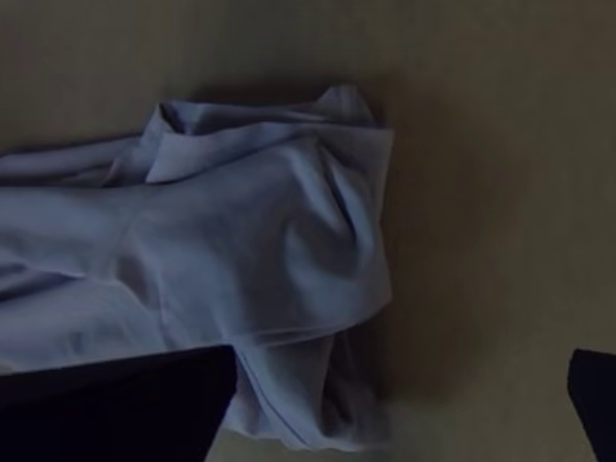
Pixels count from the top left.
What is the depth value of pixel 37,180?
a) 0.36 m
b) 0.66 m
a) 0.36 m
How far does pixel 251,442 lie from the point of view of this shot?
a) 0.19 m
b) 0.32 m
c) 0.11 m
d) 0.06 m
b) 0.32 m
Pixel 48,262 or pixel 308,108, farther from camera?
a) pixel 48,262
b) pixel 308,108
a) pixel 48,262
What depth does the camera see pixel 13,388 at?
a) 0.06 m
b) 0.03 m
a) 0.06 m
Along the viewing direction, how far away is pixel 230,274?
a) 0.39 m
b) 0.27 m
b) 0.27 m
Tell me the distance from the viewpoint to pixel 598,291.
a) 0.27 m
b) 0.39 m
a) 0.27 m
